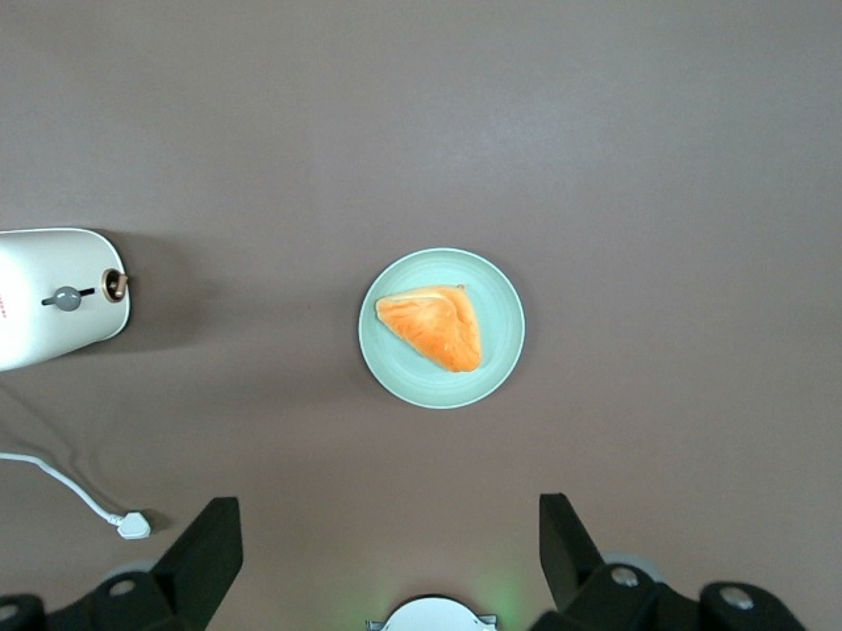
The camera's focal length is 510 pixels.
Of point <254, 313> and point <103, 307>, point <103, 307> is higher.
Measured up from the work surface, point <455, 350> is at 0.036 m.
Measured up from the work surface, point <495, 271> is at 0.016 m.
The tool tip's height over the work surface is 0.475 m.
